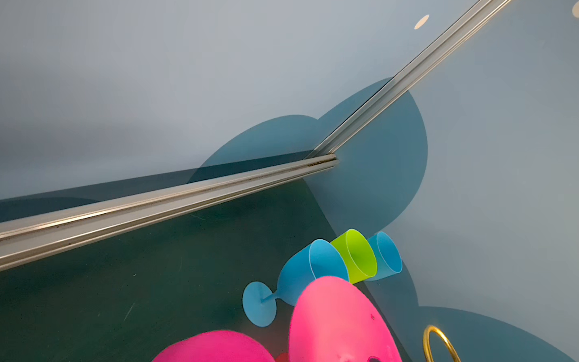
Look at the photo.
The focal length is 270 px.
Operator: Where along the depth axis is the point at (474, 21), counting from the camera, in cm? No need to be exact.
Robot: 58 cm
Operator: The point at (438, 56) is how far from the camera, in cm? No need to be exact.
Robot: 62 cm
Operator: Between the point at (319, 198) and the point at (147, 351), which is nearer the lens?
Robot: the point at (147, 351)
